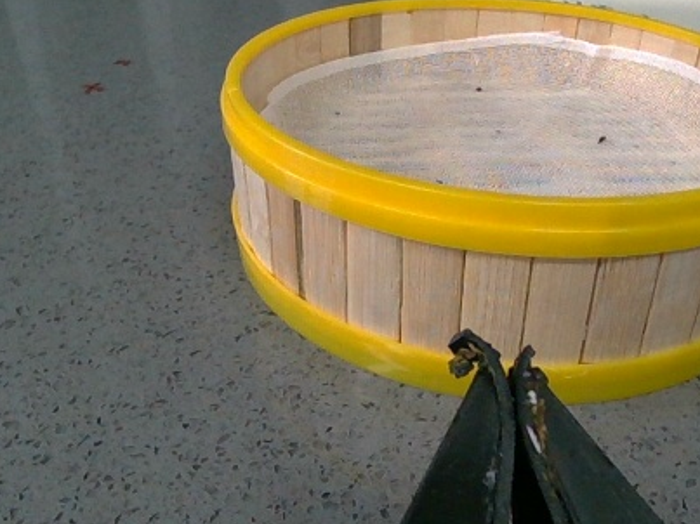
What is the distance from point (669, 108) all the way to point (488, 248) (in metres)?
0.19

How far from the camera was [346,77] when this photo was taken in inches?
13.05

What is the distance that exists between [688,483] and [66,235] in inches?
9.34

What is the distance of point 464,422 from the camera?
83mm

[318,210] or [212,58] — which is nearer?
[318,210]

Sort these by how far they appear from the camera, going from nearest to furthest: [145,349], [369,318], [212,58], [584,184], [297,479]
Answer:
[297,479] < [369,318] < [145,349] < [584,184] < [212,58]

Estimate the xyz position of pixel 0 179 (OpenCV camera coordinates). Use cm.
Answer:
(-15.3, -3.7, 32.5)

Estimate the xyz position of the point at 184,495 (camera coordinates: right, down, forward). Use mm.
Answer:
(-41, 58, 180)

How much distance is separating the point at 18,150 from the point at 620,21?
29.9 centimetres

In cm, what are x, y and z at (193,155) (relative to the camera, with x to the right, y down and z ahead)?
(-7.4, -5.2, 34.4)

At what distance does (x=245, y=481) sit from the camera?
0.601 ft

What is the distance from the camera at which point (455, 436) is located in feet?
0.27

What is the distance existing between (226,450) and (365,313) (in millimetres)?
53

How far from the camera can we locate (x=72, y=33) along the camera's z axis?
1.701 ft

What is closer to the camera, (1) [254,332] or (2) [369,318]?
(2) [369,318]

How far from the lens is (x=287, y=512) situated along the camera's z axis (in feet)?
0.57

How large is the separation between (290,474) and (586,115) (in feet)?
0.72

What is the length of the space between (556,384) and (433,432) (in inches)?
1.50

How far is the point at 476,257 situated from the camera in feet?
0.59

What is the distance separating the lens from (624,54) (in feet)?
1.07

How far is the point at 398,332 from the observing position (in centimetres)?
20.2

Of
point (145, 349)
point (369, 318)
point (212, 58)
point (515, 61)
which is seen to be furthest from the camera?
point (212, 58)

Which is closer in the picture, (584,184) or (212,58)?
(584,184)
